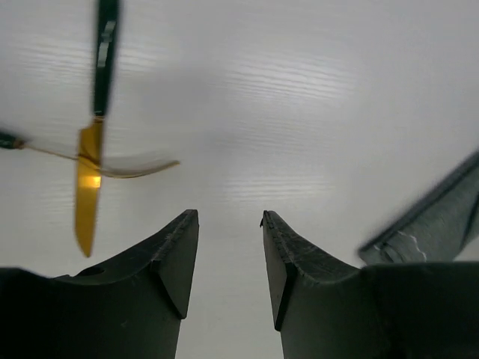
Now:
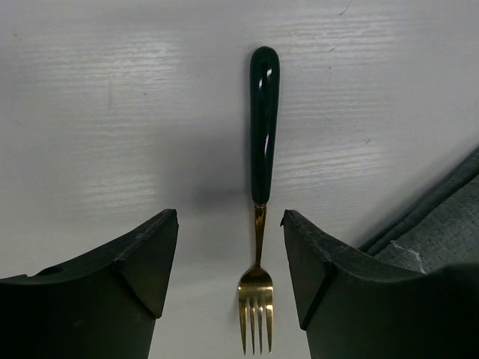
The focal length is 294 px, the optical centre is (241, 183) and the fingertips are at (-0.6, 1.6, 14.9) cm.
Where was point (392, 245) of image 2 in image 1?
[399, 234]
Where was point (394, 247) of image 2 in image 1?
[401, 235]
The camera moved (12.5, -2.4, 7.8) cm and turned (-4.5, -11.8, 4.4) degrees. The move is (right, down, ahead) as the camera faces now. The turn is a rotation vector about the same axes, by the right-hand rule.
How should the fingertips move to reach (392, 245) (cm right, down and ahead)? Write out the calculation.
Match in image 1: (399, 234)
Lens distortion: small
Corrected for the turn = (399, 234) rotated by (4.5, 11.8, -4.4) degrees = (489, 200)
Parallax in x = 489 − 392 = 97 px
Pixels from centre = 489 − 241 = 248 px
Depth = (focal length × move right − pixels from centre × move ahead) ÷ parallax = (294 × 12.5 − 248 × 7.8) ÷ 97 = (3675 − 1934.4) ÷ 97 = 1740.6 ÷ 97 = 17.9 cm
Right of the camera = (x − centre x) × depth ÷ focal length = (392 − 241) × 17.9 ÷ 294 = 9.2 cm
Down from the camera = (y − centre y) × depth ÷ focal length = (245 − 183) × 17.9 ÷ 294 = 3.8 cm
Offset = (right, down, depth) − fingertips = (9.2, 3.8, 17.9) − (-0.6, 1.6, 14.9) = (9.8, 2.2, 3.0) cm
Is that point where the fingertips would close? no
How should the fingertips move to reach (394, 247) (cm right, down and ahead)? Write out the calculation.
Match in image 1: (401, 235)
Lens distortion: small
Corrected for the turn = (401, 235) rotated by (4.5, 11.8, -4.4) degrees = (492, 201)
Parallax in x = 492 − 394 = 98 px
Pixels from centre = 492 − 241 = 251 px
Depth = (focal length × move right − pixels from centre × move ahead) ÷ parallax = (294 × 12.5 − 251 × 7.8) ÷ 98 = (3675 − 1957.8) ÷ 98 = 1717.2 ÷ 98 = 17.5 cm
Right of the camera = (x − centre x) × depth ÷ focal length = (394 − 241) × 17.5 ÷ 294 = 9.1 cm
Down from the camera = (y − centre y) × depth ÷ focal length = (247 − 183) × 17.5 ÷ 294 = 3.8 cm
Offset = (right, down, depth) − fingertips = (9.1, 3.8, 17.5) − (-0.6, 1.6, 14.9) = (9.7, 2.2, 2.6) cm
Is that point where the fingertips would close? no
